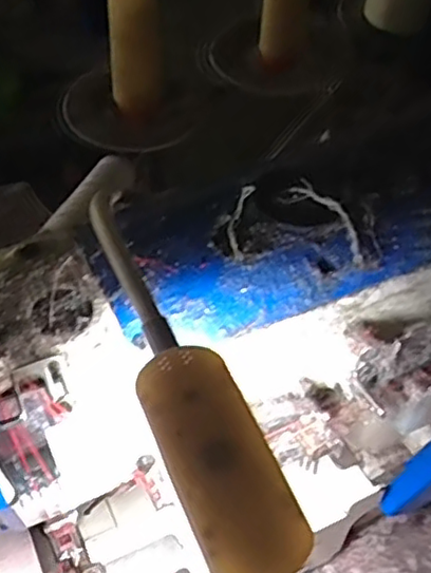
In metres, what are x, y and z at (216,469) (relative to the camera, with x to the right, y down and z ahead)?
(0.000, 0.055, 0.197)

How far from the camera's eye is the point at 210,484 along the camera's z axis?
0.19 m

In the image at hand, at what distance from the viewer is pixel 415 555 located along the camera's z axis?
51.8 cm

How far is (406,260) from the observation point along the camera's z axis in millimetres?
300

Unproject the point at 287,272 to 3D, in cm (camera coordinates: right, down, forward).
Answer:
(3.0, -0.6, 28.1)

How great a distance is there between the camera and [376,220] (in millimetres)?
297

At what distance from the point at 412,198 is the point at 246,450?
15.8cm

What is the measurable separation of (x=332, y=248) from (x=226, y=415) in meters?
0.11

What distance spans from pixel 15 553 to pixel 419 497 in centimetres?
26.2

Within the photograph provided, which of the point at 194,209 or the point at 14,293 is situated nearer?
the point at 14,293

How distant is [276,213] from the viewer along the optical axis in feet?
0.96

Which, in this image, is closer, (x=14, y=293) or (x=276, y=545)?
(x=276, y=545)

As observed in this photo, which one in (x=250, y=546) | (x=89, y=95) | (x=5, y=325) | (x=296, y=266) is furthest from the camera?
(x=89, y=95)

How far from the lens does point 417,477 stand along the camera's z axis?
1.423 ft

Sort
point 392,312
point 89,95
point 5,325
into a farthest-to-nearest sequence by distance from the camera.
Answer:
point 89,95
point 392,312
point 5,325

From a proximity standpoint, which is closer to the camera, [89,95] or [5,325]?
[5,325]

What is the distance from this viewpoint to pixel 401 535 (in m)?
0.53

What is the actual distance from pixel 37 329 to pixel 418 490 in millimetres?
295

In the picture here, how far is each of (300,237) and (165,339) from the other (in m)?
0.09

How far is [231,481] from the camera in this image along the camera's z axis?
19.5cm

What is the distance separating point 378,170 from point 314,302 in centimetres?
7.6

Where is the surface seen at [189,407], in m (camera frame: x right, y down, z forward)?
(-0.008, 0.038, 0.206)

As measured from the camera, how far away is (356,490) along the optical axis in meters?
0.44
